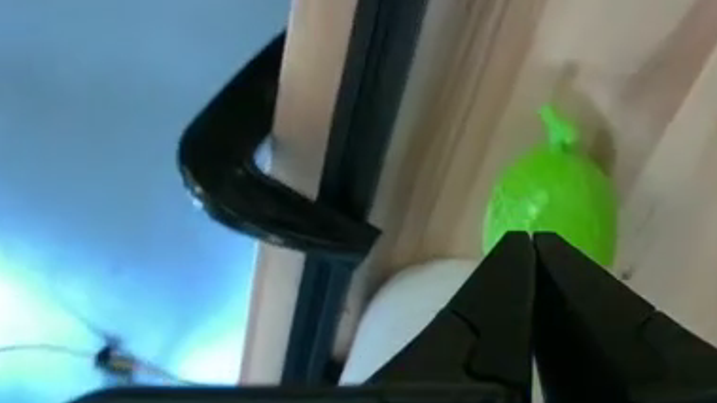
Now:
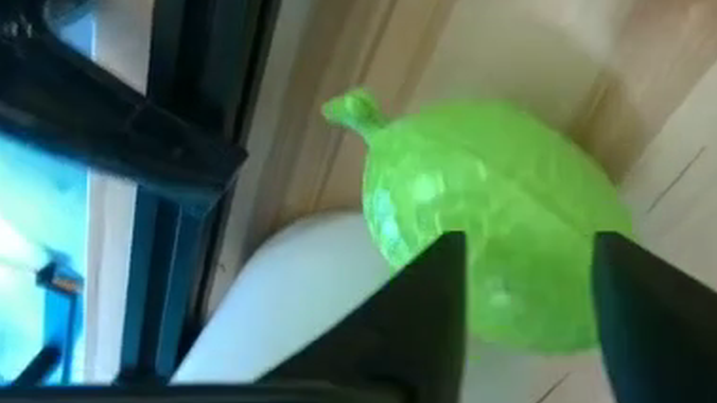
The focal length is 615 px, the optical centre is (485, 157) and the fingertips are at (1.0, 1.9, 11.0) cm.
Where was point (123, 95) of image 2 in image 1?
[303, 202]
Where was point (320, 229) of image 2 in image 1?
[417, 276]
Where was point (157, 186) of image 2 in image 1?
[329, 255]
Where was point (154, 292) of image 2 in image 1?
[309, 330]
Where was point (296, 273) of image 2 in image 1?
[411, 305]
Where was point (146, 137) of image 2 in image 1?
[319, 226]
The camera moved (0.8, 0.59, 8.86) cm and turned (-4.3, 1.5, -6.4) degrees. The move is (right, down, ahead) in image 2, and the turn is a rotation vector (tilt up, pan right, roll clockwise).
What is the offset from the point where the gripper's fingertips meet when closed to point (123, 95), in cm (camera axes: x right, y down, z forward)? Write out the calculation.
Same point in image 1: (303, 202)
Lens distortion: small
With the camera's turn undone = (303, 202) rotated by (4.3, -1.5, 6.4) degrees = (284, 134)
Parallax in x = 284 - 123 = 161 px
Pixels from centre = 284 - 485 = -201 px
Depth = (focal length * move right - pixels from centre * move ahead) / parallax = (615 * 0.8 - (-201) * 8.86) / 161 = (492 - (-1780.86)) / 161 = 2272.86 / 161 = 14.1 cm
Right of the camera = (x - centre x) * depth / focal length = (123 - 485) * 14.1 / 615 = -8.3 cm
Down from the camera = (y - centre y) * depth / focal length = (95 - 157) * 14.1 / 615 = -1.4 cm
Offset = (right, down, depth) - fingertips = (-8.3, -1.4, 14.1) - (1.0, 1.9, 11.0) = (-9.3, -3.3, 3.1) cm
If I closed now, would that point be between the fingertips? no
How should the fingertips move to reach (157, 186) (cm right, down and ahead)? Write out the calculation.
Same point in image 1: (329, 255)
Lens distortion: small
With the camera's turn undone = (329, 255) rotated by (4.3, -1.5, 6.4) degrees = (306, 190)
Parallax in x = 306 - 157 = 149 px
Pixels from centre = 306 - 485 = -179 px
Depth = (focal length * move right - pixels from centre * move ahead) / parallax = (615 * 0.8 - (-179) * 8.86) / 149 = (492 - (-1585.94)) / 149 = 2077.94 / 149 = 13.9 cm
Right of the camera = (x - centre x) * depth / focal length = (157 - 485) * 13.9 / 615 = -7.4 cm
Down from the camera = (y - centre y) * depth / focal length = (186 - 157) * 13.9 / 615 = 0.7 cm
Offset = (right, down, depth) - fingertips = (-7.4, 0.7, 13.9) - (1.0, 1.9, 11.0) = (-8.4, -1.2, 2.9) cm
If I closed now, would that point be between the fingertips? no
